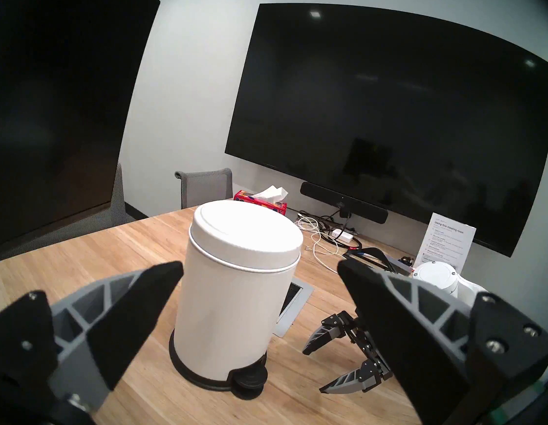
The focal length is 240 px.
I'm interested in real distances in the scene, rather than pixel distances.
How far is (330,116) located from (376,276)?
1.254 metres

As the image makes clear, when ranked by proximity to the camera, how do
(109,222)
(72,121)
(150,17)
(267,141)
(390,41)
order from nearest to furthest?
(72,121), (150,17), (109,222), (390,41), (267,141)

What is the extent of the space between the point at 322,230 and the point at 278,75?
2.923 ft

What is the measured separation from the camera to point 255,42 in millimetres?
1297

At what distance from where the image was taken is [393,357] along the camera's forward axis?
7.2 cm

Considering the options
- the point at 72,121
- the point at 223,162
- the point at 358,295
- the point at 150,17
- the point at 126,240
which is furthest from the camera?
the point at 223,162

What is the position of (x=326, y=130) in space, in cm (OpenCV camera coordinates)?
(27.9, -42.3, 121.9)

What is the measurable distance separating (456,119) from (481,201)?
384mm

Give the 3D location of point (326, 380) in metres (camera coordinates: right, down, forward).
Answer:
(0.101, 0.319, 0.428)

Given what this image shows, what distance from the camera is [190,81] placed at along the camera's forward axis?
169.6cm

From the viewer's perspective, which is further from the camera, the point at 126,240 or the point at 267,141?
the point at 267,141

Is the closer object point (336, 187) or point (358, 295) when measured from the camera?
point (358, 295)

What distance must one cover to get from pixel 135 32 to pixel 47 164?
0.728 ft

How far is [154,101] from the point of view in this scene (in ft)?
6.265

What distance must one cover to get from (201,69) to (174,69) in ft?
1.041

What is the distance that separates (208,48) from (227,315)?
1.891 meters

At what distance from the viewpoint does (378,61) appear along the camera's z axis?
104.6cm

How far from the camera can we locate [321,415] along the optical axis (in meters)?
0.356

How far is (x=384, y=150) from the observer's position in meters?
1.116

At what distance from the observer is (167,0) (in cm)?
169.4

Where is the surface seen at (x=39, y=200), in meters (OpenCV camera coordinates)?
(-0.282, -0.013, 0.233)

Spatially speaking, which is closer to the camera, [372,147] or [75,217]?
[75,217]

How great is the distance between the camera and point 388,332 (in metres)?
0.074
